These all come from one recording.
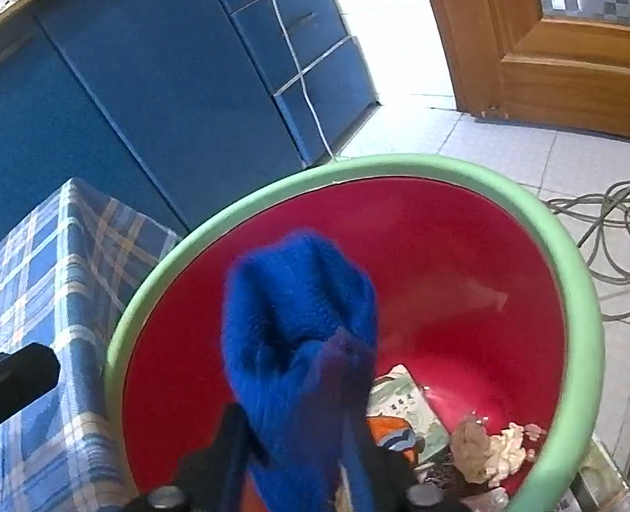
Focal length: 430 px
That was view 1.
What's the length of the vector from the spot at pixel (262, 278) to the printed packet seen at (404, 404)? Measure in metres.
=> 0.298
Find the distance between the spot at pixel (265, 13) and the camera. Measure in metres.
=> 0.935
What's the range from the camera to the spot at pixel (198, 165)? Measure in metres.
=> 0.910
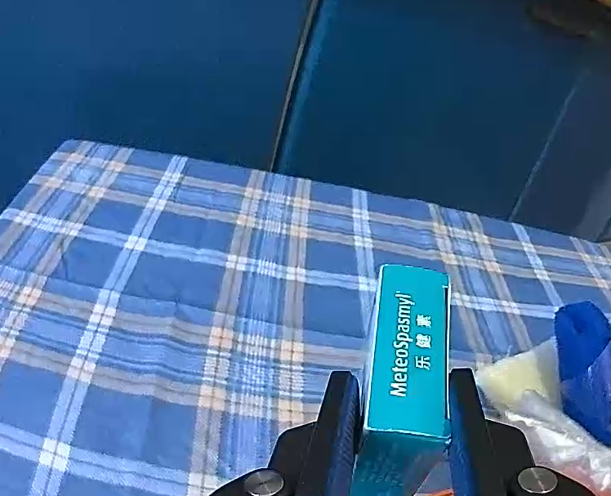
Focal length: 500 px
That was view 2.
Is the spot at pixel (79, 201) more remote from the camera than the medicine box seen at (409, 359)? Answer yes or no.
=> Yes.
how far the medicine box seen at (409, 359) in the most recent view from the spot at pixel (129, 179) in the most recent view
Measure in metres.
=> 0.310
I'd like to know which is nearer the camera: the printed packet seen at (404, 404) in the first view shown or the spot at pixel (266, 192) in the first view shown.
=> spot at pixel (266, 192) in the first view shown
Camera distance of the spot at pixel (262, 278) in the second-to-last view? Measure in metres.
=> 0.117
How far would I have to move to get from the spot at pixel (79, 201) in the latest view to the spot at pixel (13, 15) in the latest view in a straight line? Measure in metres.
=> 0.221
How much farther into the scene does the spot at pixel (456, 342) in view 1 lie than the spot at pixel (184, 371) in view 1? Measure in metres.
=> 0.069
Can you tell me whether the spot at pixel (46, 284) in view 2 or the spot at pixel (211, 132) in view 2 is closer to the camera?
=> spot at pixel (46, 284) in view 2
